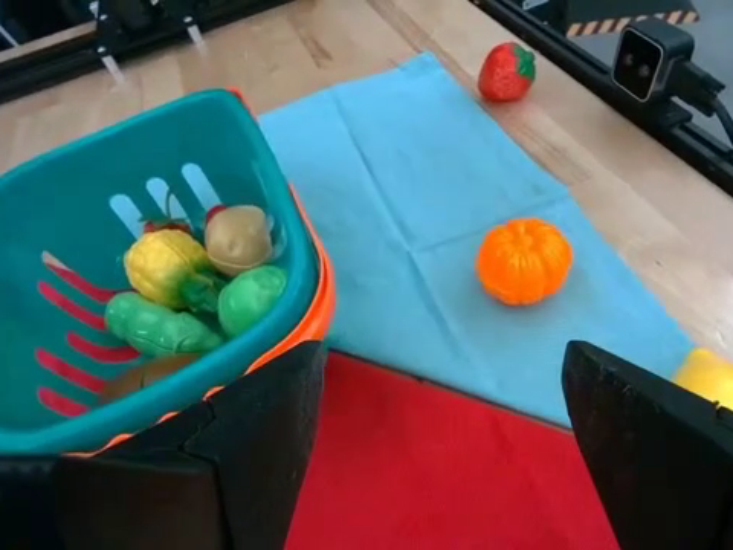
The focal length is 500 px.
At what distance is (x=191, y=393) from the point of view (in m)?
0.20

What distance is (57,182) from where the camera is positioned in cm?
33.5

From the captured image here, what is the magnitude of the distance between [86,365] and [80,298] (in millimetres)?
56

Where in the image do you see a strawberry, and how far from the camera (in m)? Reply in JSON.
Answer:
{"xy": [506, 72], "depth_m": 0.389}

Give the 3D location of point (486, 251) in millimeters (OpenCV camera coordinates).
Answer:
(68, -13, 277)

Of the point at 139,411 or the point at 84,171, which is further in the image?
the point at 84,171

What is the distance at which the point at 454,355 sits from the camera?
27.2cm

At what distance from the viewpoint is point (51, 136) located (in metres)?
0.56

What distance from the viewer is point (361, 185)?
38.5 cm

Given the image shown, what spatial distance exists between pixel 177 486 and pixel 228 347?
0.15m

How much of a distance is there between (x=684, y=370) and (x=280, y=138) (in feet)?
1.20

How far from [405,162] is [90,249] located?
0.771 feet

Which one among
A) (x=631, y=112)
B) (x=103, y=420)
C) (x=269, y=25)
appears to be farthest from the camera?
(x=269, y=25)

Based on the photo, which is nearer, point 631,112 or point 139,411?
point 139,411

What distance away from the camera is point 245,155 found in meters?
0.34

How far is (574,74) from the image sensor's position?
0.42 metres

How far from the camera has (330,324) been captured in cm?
30.5

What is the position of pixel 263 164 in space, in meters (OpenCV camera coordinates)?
(-0.052, -0.056, 0.255)
